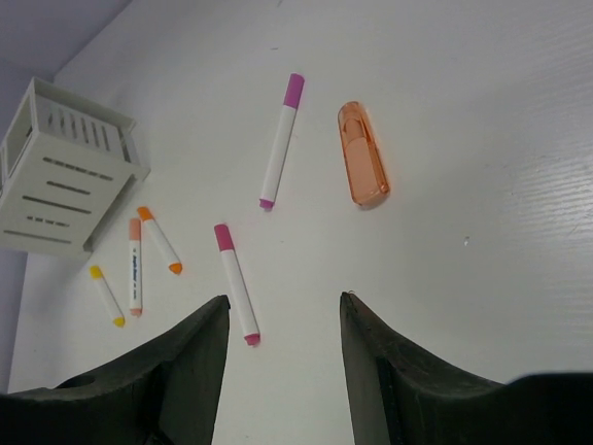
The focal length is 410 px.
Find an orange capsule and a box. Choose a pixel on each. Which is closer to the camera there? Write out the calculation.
Orange capsule: pixel (362, 152), depth: about 28.9 cm
Box: pixel (60, 170), depth: about 46.4 cm
Compare the depths: 28.9 < 46.4
Closer: orange capsule
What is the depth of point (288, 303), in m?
0.326
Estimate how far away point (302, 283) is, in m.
0.320
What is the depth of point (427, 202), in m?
0.264
